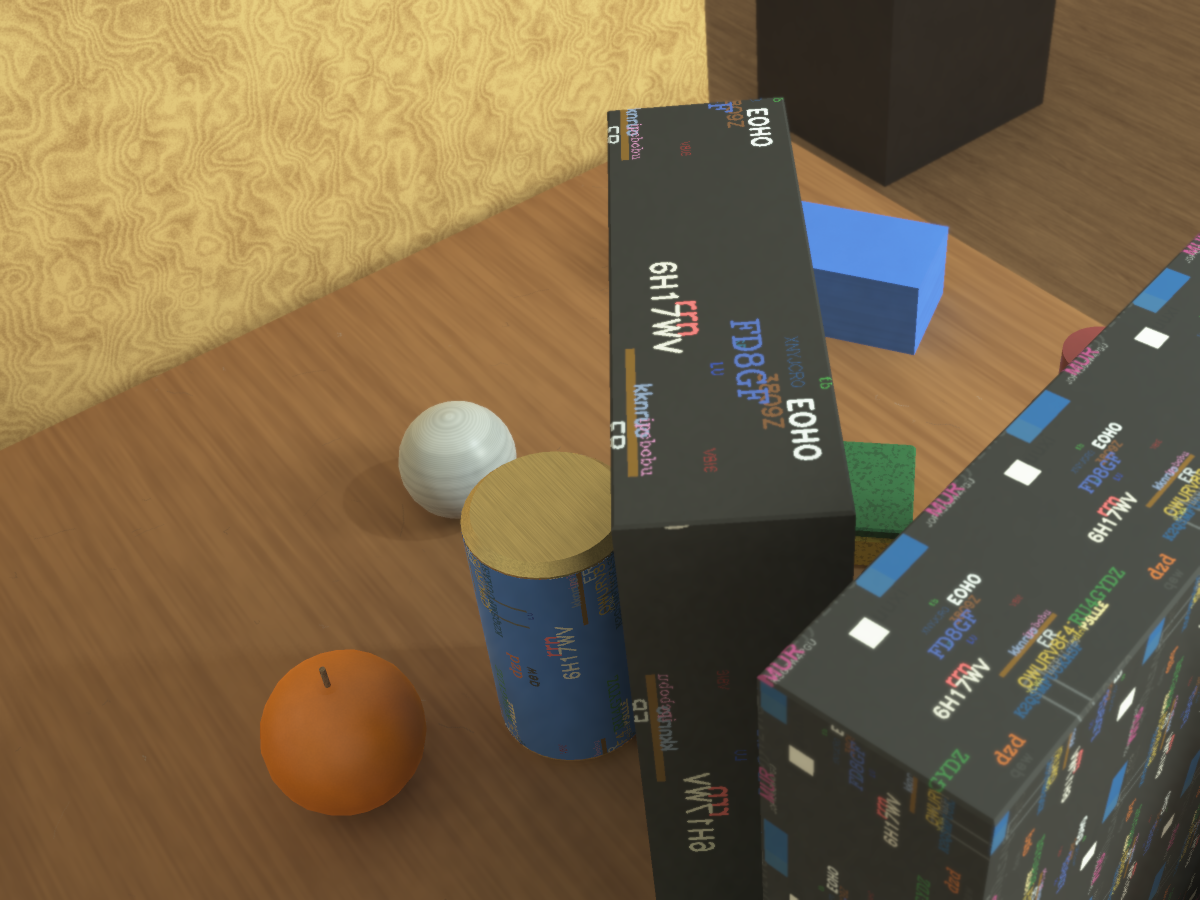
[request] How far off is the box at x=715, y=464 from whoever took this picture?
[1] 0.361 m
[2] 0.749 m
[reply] 1
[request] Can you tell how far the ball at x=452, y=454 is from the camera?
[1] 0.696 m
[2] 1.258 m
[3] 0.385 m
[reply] 1
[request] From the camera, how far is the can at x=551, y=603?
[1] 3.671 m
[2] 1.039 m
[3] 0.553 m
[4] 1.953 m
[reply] 3
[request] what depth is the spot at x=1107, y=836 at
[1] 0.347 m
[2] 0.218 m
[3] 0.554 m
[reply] 1
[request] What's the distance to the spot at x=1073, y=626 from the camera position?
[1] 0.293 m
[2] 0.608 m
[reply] 1
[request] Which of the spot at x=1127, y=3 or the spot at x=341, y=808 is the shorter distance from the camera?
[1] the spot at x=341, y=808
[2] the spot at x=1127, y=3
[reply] 1
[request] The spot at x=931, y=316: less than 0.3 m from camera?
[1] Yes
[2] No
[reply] 2
